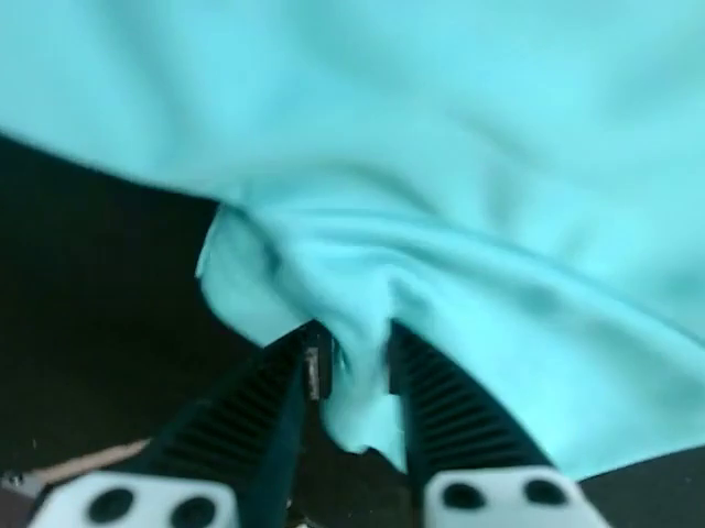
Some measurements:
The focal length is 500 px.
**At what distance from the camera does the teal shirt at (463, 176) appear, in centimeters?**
12.0 centimeters

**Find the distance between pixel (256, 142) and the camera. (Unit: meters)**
0.118 meters

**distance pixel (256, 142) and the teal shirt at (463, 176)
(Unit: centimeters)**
5.0 centimeters

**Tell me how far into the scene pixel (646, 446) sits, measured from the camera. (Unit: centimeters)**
14.9 centimeters

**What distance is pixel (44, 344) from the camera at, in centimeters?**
15.9 centimeters

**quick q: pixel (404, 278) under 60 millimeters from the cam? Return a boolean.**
false

